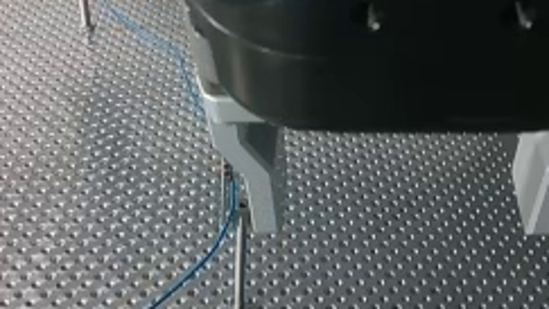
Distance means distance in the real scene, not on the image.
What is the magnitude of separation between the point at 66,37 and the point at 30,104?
0.156 metres

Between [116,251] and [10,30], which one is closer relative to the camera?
[116,251]

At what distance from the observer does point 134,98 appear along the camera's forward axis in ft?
2.742

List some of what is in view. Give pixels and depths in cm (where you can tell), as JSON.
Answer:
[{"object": "slim metal post", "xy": [240, 276], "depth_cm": 56.3}, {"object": "cable", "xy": [193, 269]}]

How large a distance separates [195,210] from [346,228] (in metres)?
0.151

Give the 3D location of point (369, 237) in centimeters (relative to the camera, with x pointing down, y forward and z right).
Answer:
(8.3, 66.9, 9.3)

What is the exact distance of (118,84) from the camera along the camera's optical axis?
0.857m

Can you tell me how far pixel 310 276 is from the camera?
0.627m

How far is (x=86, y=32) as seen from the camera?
0.949m

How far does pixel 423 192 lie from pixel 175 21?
0.458m

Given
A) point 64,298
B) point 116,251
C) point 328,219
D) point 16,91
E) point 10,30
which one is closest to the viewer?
point 64,298

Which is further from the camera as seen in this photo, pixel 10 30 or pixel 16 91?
pixel 10 30

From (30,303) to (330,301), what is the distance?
25.1cm

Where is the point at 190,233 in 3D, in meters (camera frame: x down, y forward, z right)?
(0.076, 0.664, -0.079)

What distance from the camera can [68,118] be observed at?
798 mm

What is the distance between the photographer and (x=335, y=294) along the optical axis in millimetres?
611

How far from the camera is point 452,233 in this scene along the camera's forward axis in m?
0.680

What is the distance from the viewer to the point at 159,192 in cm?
70.8
